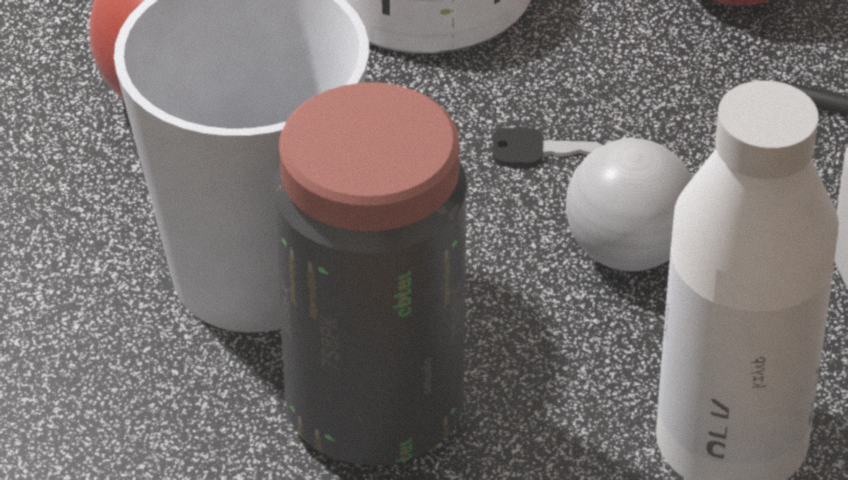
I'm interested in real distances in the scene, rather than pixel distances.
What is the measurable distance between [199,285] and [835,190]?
9.42 inches

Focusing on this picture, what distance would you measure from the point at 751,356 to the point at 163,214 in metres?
0.209

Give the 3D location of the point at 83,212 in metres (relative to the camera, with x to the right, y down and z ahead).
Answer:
(-0.124, -0.010, 1.047)

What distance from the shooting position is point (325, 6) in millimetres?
974

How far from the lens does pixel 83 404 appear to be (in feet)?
3.216

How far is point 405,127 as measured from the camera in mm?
894

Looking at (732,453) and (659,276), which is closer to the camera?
(732,453)

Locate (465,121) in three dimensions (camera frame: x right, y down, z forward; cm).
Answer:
(1.6, -4.5, 108.1)

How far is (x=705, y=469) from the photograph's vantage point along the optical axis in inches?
37.28

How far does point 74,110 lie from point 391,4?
4.97 inches

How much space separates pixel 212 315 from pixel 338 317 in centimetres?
10.7

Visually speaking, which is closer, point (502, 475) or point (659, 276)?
point (502, 475)

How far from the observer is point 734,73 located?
1100 mm

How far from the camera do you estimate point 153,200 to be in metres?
0.978

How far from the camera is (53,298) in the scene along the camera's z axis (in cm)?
101.6

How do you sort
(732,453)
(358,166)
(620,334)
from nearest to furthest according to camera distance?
(358,166), (732,453), (620,334)

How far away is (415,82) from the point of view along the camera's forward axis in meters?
1.097

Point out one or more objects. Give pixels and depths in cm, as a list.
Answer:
- cup (222,167): 93.4 cm
- bottle (748,294): 88.5 cm
